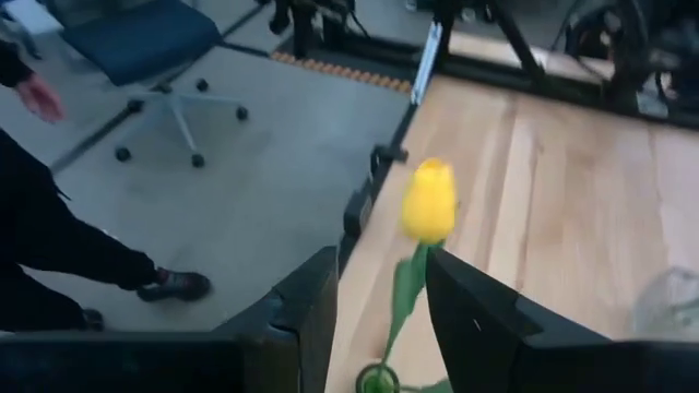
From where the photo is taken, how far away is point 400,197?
56.6 cm

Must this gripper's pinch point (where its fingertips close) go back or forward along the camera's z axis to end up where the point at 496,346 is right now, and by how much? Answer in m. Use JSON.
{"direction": "back", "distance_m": 0.044}

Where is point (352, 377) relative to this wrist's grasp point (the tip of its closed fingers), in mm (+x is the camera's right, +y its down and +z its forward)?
(-10, 187, 296)

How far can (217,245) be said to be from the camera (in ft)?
4.859

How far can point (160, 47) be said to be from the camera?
1413 mm

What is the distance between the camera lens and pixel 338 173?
1.714 metres

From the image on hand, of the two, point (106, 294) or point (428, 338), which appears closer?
point (428, 338)

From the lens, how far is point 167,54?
1431 millimetres

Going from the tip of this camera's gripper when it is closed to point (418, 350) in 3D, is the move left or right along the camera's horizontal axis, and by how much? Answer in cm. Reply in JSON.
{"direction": "right", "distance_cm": 7.0}

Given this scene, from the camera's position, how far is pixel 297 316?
63mm

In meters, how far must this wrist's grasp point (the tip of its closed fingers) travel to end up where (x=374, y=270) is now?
0.388

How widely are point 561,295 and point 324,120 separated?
5.341 feet

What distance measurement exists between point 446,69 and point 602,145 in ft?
1.091

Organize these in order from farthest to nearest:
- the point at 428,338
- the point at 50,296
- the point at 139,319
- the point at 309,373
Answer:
the point at 139,319 → the point at 50,296 → the point at 428,338 → the point at 309,373

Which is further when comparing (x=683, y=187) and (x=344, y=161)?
(x=344, y=161)

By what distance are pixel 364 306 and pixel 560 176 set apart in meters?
0.400

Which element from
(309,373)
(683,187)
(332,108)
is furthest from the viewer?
(332,108)

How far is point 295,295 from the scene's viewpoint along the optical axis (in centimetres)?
7.2

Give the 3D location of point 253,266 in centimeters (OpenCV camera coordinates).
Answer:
(-39.1, 27.4, 142.1)

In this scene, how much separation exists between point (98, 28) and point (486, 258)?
1.783m

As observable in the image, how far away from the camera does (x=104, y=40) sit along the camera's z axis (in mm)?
1423

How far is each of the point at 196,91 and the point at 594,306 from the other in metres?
2.160

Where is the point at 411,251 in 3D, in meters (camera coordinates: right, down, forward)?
(0.086, 0.076, 0.506)

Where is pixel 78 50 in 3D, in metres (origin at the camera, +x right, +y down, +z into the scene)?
(-1.114, -0.603, 1.428)

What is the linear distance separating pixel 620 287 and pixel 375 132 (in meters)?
1.503

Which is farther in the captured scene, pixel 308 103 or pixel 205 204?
pixel 308 103

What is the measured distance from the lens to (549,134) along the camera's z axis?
651 mm
